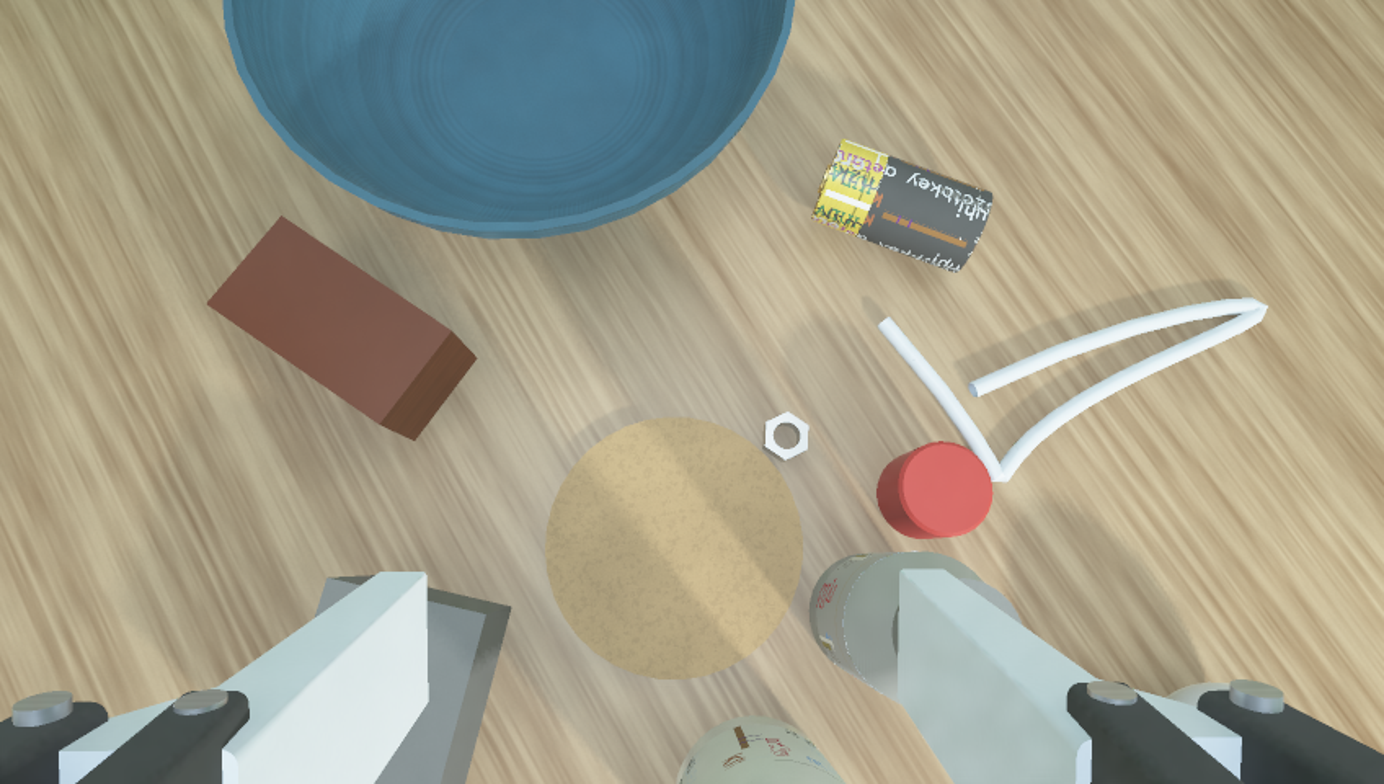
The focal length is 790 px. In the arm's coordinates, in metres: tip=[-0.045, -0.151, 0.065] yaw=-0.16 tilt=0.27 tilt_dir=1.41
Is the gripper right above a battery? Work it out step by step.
Battery: at (901, 206)
Where the gripper would land: (666, 595)
Error right in the picture: about 0.088 m
Error up in the picture: about 0.141 m
Picture right, in the arm's axes = (cos(yaw), sin(yaw)) = (cos(-0.16), sin(-0.16)) = (0.987, -0.159)
Picture up, in the arm's axes = (-sin(yaw), cos(yaw)) = (0.159, 0.987)
Move = error right * picture right + error up * picture up = 0.088 * (0.987, -0.159) + 0.141 * (0.159, 0.987) = (0.109, 0.125) m
Goal = tip + move = (-0.045, -0.151) + (0.109, 0.125) = (0.064, -0.026) m
Distance to move = sqrt(0.109^2 + 0.125^2) = 0.166 m
Lined up (within 0.02 m)? 0.166 >= 0.02, so no
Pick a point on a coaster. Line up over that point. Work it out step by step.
Coaster: at (674, 547)
Where the gripper would land: (666, 595)
Error right in the picture: about 0.002 m
Error up in the picture: about 0.017 m
Picture right, in the arm's axes = (cos(yaw), sin(yaw)) = (cos(-0.16), sin(-0.16)) = (0.987, -0.159)
Picture up, in the arm's axes = (-sin(yaw), cos(yaw)) = (0.159, 0.987)
Move = error right * picture right + error up * picture up = 0.002 * (0.987, -0.159) + 0.017 * (0.159, 0.987) = (0.005, 0.016) m
Goal = tip + move = (-0.045, -0.151) + (0.005, 0.016) = (-0.040, -0.135) m
Distance to move = sqrt(0.005^2 + 0.016^2) = 0.017 m
Lined up already (within 0.02 m)? 0.017 < 0.02, so yes
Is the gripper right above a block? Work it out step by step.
Block: at (345, 329)
Where the gripper would land: (666, 595)
Error right in the picture: about -0.110 m
Error up in the picture: about 0.091 m
Picture right, in the arm's axes = (cos(yaw), sin(yaw)) = (cos(-0.16), sin(-0.16)) = (0.987, -0.159)
Picture up, in the arm's axes = (-sin(yaw), cos(yaw)) = (0.159, 0.987)
Move = error right * picture right + error up * picture up = -0.110 * (0.987, -0.159) + 0.091 * (0.159, 0.987) = (-0.094, 0.107) m
Goal = tip + move = (-0.045, -0.151) + (-0.094, 0.107) = (-0.139, -0.044) m
Distance to move = sqrt((-0.094)^2 + 0.107^2) = 0.142 m
Lined up (within 0.02 m)? 0.142 >= 0.02, so no
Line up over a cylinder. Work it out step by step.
Cylinder: at (935, 492)
Where the gripper would land: (666, 595)
Error right in the picture: about 0.093 m
Error up in the picture: about 0.034 m
Picture right, in the arm's axes = (cos(yaw), sin(yaw)) = (cos(-0.16), sin(-0.16)) = (0.987, -0.159)
Picture up, in the arm's axes = (-sin(yaw), cos(yaw)) = (0.159, 0.987)
Move = error right * picture right + error up * picture up = 0.093 * (0.987, -0.159) + 0.034 * (0.159, 0.987) = (0.097, 0.019) m
Goal = tip + move = (-0.045, -0.151) + (0.097, 0.019) = (0.052, -0.132) m
Distance to move = sqrt(0.097^2 + 0.019^2) = 0.099 m
Lined up already (within 0.02 m)? 0.099 >= 0.02, so no
